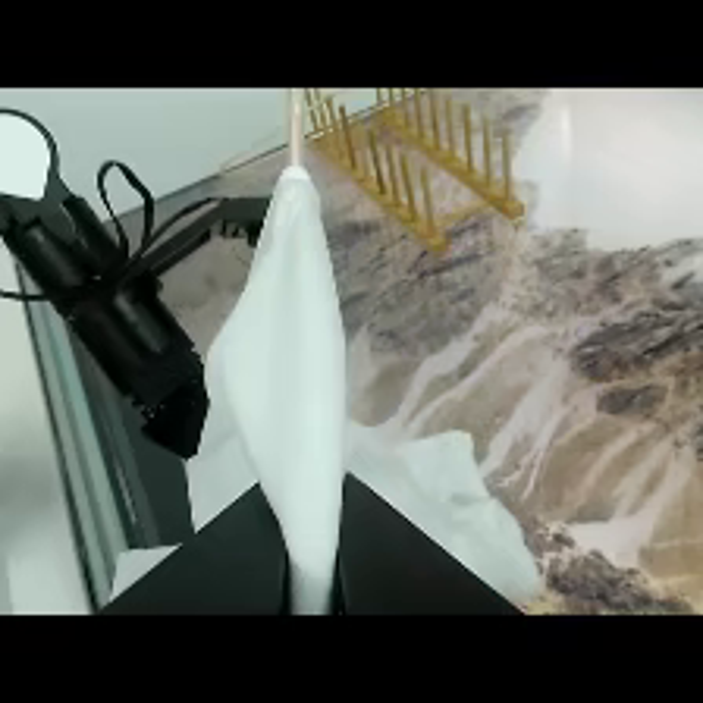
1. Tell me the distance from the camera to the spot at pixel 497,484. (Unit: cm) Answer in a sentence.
The camera is 55.8 cm from the spot at pixel 497,484.
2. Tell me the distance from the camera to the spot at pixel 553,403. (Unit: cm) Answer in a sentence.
The camera is 59.8 cm from the spot at pixel 553,403.
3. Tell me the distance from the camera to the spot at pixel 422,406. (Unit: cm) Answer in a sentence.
The camera is 62.7 cm from the spot at pixel 422,406.
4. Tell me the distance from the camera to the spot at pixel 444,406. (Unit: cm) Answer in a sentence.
The camera is 62.2 cm from the spot at pixel 444,406.
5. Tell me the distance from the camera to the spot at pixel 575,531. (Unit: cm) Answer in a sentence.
The camera is 51.9 cm from the spot at pixel 575,531.
